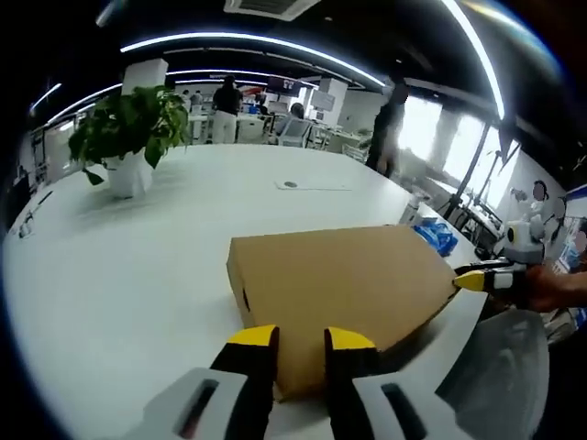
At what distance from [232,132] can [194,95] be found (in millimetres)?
3203

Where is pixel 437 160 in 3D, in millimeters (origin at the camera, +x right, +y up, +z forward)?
(2807, 1606, 3024)

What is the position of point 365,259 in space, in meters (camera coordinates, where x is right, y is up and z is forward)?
(0.065, -0.022, 0.191)

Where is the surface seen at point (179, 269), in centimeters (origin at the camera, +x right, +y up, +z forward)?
(-18.4, -4.6, 24.5)

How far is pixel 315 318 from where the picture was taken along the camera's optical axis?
0.127 metres

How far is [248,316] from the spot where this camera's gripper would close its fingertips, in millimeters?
40

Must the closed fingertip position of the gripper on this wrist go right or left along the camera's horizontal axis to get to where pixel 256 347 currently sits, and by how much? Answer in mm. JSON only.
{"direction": "left", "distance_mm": 20}

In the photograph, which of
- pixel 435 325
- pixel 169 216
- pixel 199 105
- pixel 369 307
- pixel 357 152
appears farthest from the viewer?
pixel 199 105

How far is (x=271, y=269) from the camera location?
0.509ft

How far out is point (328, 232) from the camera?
8.40 inches

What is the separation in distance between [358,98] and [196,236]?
232.16 inches

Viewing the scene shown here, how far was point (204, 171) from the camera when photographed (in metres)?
0.537

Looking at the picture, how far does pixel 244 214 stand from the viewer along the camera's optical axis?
0.390m

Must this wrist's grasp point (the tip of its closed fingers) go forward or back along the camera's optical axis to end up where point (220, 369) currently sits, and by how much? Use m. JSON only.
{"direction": "back", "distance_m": 0.063}

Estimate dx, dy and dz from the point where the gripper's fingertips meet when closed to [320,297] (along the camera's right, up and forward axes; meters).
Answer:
(0.017, 0.005, 0.018)

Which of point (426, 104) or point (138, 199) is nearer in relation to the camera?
point (138, 199)

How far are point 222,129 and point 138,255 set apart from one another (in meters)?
2.534

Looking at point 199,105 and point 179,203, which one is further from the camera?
point 199,105

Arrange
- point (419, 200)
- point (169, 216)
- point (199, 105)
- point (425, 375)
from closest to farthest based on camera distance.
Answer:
1. point (425, 375)
2. point (169, 216)
3. point (419, 200)
4. point (199, 105)

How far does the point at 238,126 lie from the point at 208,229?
275.7 centimetres

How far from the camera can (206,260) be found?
272mm

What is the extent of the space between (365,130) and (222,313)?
4.473 m

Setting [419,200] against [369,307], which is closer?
[369,307]

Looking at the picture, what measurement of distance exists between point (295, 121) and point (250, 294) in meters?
2.571

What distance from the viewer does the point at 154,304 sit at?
187 mm

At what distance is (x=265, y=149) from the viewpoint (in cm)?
88.5

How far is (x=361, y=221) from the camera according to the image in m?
0.481
